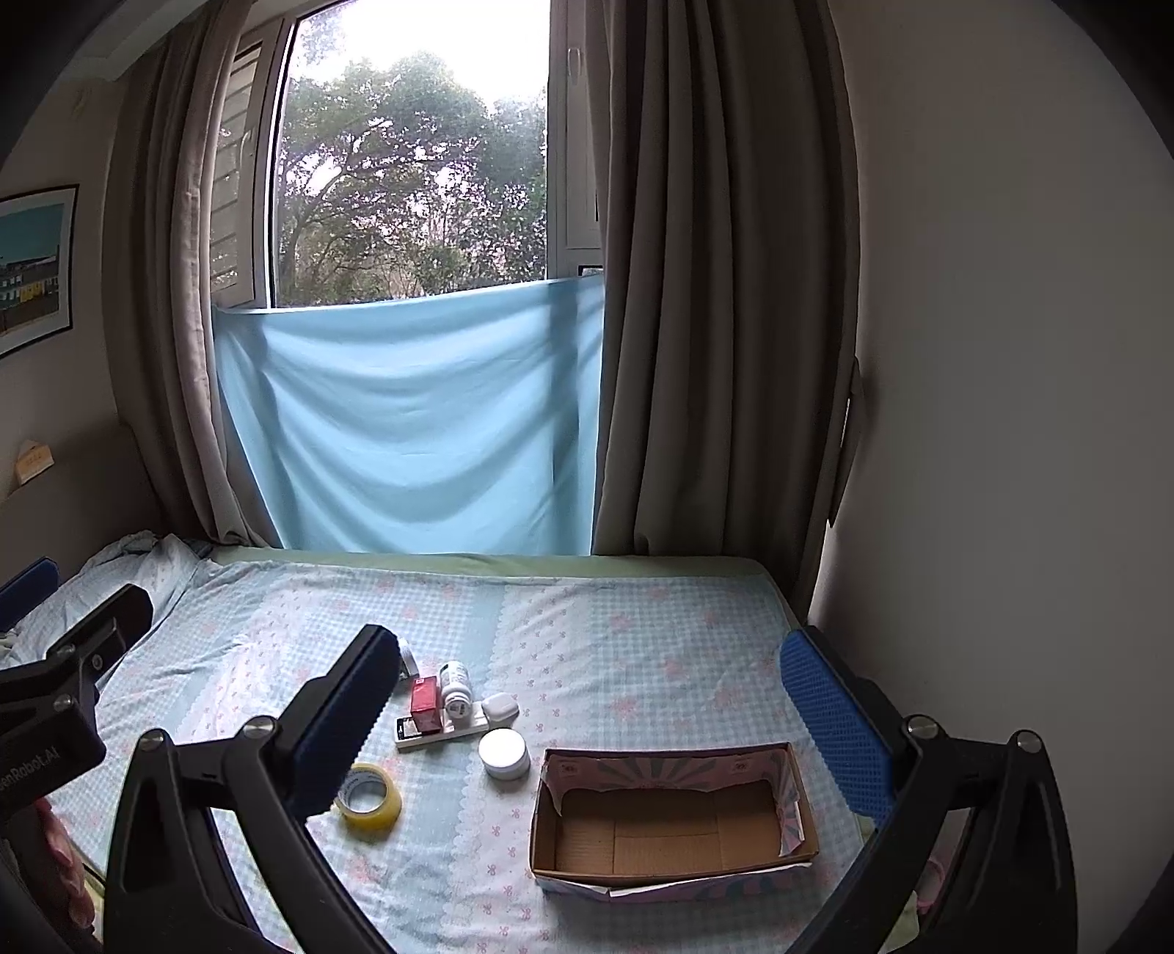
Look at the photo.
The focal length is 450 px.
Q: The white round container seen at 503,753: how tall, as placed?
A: 3.6 cm.
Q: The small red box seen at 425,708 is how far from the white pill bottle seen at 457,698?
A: 5.3 cm.
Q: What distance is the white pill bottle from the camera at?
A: 62.2 cm.
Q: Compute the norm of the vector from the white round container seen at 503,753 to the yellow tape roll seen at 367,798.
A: 22.6 cm.
